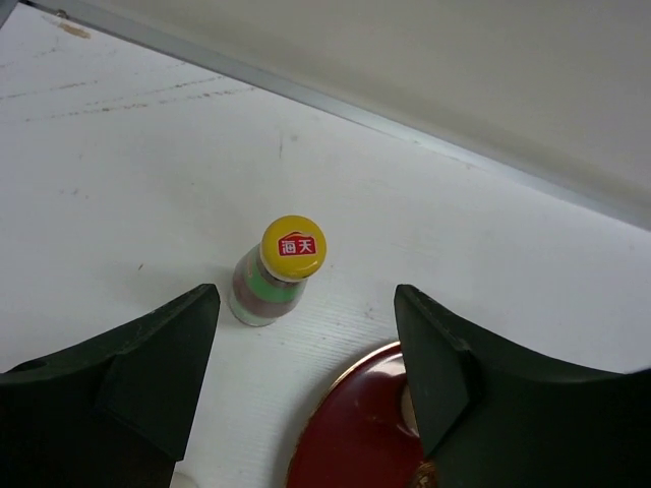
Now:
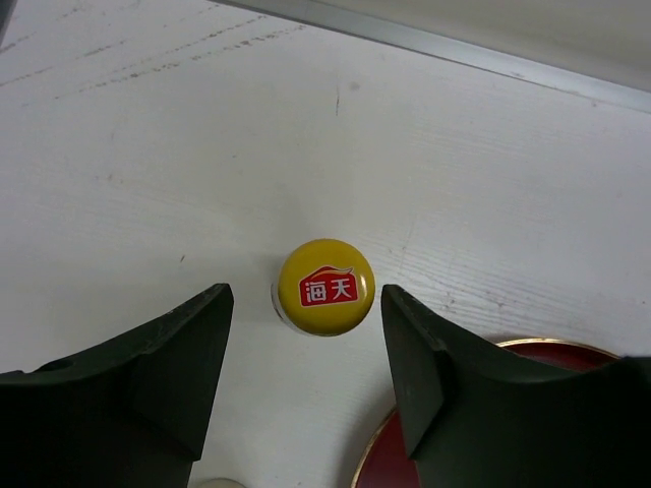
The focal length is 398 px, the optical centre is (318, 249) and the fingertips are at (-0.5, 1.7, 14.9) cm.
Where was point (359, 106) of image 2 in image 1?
[298, 153]
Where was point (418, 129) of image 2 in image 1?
[343, 174]
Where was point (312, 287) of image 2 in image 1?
[286, 244]
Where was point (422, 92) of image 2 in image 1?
[347, 147]
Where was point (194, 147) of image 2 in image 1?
[157, 173]
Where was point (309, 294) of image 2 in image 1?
[284, 248]
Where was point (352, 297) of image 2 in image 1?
[312, 252]
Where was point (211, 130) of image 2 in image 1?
[172, 161]
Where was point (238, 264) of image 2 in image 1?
[193, 273]
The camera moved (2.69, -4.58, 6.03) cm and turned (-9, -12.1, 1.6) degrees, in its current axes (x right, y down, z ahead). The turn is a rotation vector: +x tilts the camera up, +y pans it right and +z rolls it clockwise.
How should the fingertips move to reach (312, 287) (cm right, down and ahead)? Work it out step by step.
Same point in image 1: (286, 244)
Lens distortion: small
Without the rotation = (286, 244) rotated by (9, 12.1, -1.6) degrees = (370, 180)
Shift in y = 180 − 287 = -107 px
Pixels from centre = 180 − 249 = -69 px
Depth = (focal length × move down − pixels from centre × move ahead) ÷ shift = (398 × (-4.58) − (-69) × 6.03) ÷ (-107) = (-1822.84 − (-416.07)) ÷ (-107) = -1406.77 ÷ (-107) = 13.1 cm
Right of the camera = (x − centre x) × depth ÷ focal length = (312 − 318) × 13.1 ÷ 398 = -0.2 cm
Down from the camera = (y − centre y) × depth ÷ focal length = (287 − 249) × 13.1 ÷ 398 = 1.3 cm
Offset = (right, down, depth) − fingertips = (-0.2, 1.3, 13.1) − (-0.5, 1.7, 14.9) = (0.3, -0.4, -1.8) cm
Between the fingers? maybe
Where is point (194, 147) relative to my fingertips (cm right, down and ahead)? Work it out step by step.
Same point in image 1: (157, 173)
Lens distortion: small
Without the rotation = (157, 173) rotated by (9, 12.1, -1.6) degrees = (241, 116)
Shift in x = 241 − 194 = 47 px
Pixels from centre = 241 − 318 = -77 px
Depth = (focal length × move right − pixels from centre × move ahead) ÷ shift = (398 × 2.69 − (-77) × 6.03) ÷ 47 = (1070.62 − (-464.31)) ÷ 47 = 1534.93 ÷ 47 = 32.7 cm
Right of the camera = (x − centre x) × depth ÷ focal length = (194 − 318) × 32.7 ÷ 398 = -10.2 cm
Down from the camera = (y − centre y) × depth ÷ focal length = (147 − 249) × 32.7 ÷ 398 = -8.4 cm
Offset = (right, down, depth) − fingertips = (-10.2, -8.4, 32.7) − (-0.5, 1.7, 14.9) = (-9.7, -10.1, 17.8) cm
Between the fingers? no
